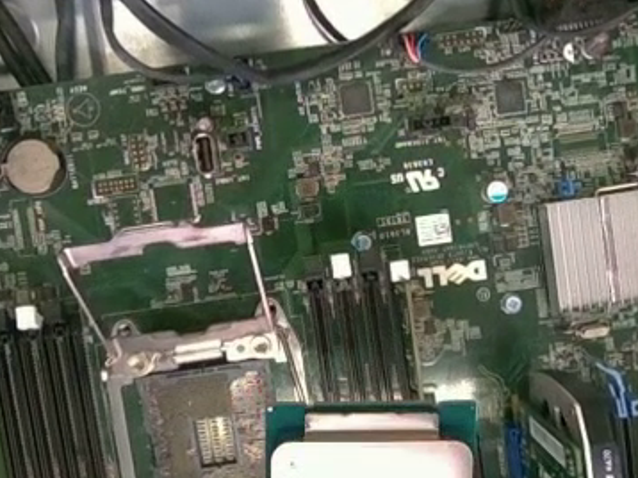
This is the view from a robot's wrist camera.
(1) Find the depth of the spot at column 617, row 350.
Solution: 0.28 m, roughly.
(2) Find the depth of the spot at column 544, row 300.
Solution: 0.27 m, roughly.
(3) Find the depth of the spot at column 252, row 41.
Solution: 0.28 m, roughly.
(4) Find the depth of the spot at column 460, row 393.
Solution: 0.28 m, roughly.
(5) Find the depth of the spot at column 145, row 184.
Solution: 0.27 m, roughly.
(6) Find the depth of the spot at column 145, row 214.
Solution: 0.27 m, roughly.
